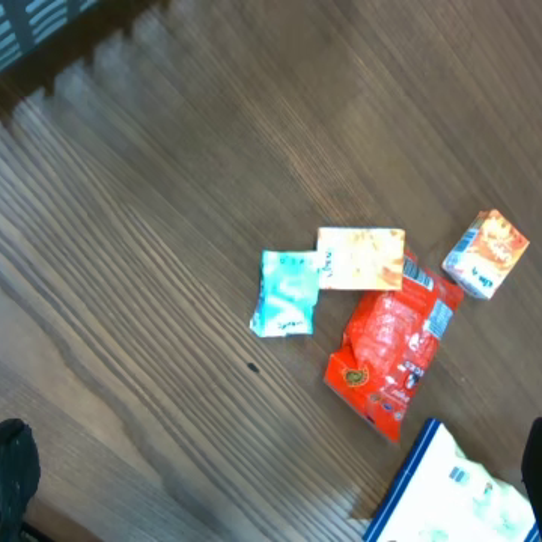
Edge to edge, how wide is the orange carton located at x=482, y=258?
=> about 7.6 cm
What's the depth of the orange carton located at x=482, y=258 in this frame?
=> about 46.6 cm
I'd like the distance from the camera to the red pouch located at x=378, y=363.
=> about 43.0 cm
